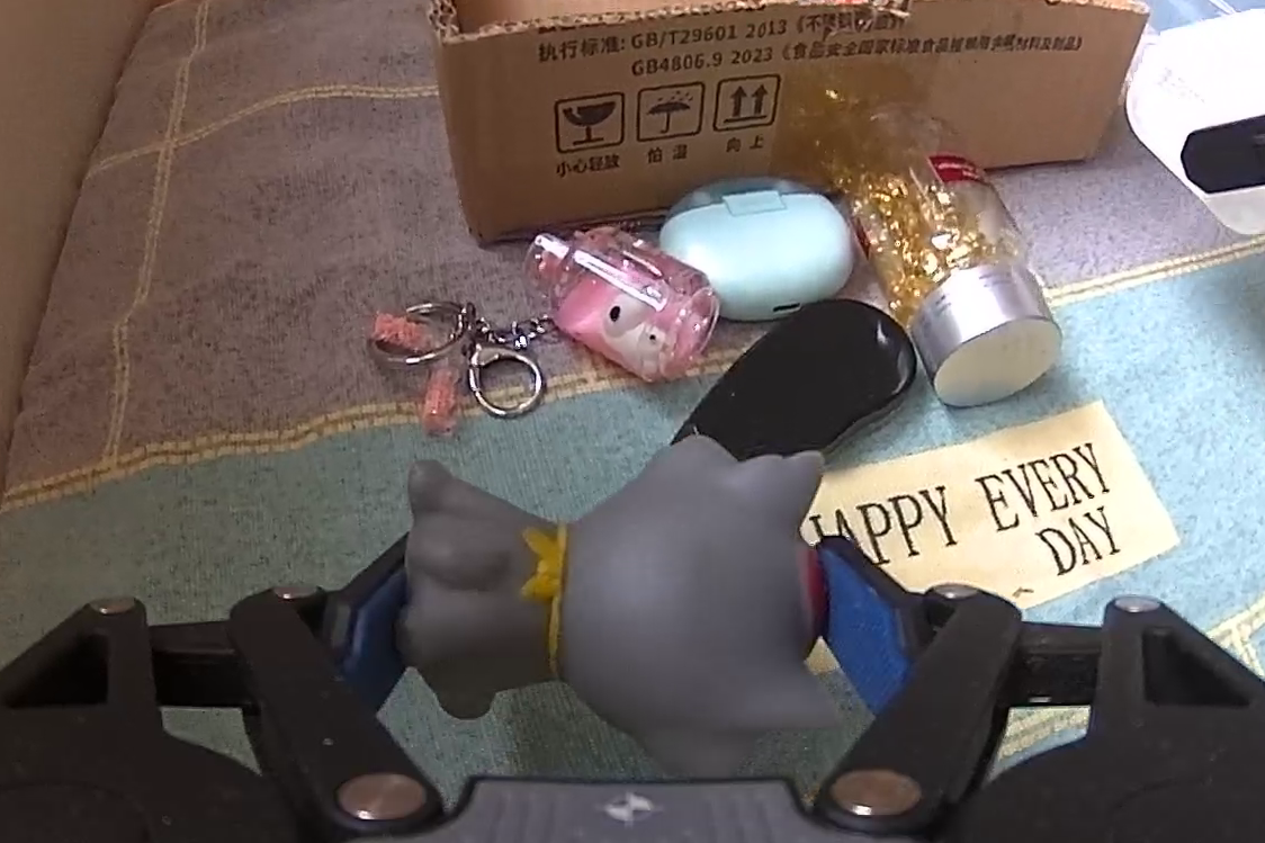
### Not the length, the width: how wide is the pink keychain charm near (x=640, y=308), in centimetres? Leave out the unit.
3.2

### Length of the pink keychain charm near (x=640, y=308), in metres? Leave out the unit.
0.055

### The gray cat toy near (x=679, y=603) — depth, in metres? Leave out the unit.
0.120

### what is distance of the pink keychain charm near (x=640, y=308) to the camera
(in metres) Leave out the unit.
0.220

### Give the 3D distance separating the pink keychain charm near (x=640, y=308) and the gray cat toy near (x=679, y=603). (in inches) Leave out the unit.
4.4

